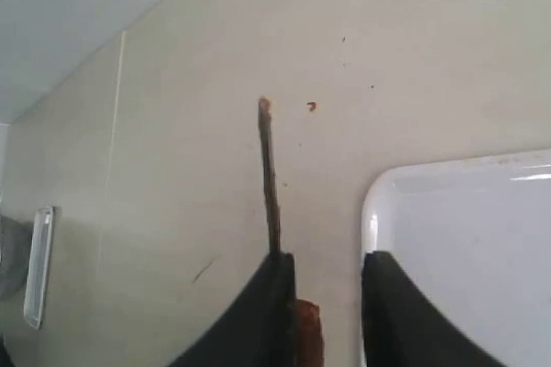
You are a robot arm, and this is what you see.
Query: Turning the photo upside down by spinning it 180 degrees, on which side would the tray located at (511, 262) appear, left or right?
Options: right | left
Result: left
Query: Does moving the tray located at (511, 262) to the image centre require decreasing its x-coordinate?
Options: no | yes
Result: yes
